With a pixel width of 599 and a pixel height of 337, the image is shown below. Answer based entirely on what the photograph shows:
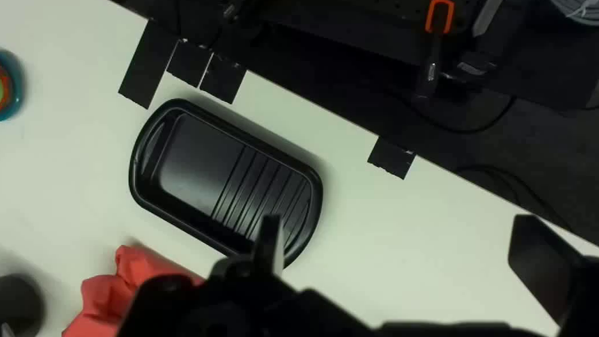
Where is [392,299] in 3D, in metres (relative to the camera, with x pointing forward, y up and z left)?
(0.528, -0.166, -0.118)

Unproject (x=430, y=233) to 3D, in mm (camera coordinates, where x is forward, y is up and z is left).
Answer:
(511, -79, -160)

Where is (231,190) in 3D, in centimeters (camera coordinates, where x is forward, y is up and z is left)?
(56.4, -3.0, 9.0)

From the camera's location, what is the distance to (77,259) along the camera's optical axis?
0.622m

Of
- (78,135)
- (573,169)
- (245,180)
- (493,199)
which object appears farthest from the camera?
(573,169)

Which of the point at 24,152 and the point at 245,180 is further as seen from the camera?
the point at 24,152

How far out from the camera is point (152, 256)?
1.937 feet

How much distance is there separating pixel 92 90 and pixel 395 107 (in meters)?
0.887

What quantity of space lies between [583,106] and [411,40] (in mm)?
214

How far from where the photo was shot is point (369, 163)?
0.519 meters

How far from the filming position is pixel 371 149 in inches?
20.35

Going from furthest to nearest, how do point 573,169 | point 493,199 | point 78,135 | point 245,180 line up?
1. point 573,169
2. point 78,135
3. point 245,180
4. point 493,199

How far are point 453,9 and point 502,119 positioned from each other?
821 millimetres

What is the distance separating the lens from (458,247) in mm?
505

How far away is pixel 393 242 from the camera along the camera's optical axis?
522 millimetres

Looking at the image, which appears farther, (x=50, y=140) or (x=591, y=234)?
(x=591, y=234)

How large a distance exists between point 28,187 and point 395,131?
0.951m

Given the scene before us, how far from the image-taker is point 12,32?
2.005 feet

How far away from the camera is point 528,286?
0.144 m

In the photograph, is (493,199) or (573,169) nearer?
(493,199)

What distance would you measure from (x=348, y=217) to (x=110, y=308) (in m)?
0.332

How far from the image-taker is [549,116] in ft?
3.858

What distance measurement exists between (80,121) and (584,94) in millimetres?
648
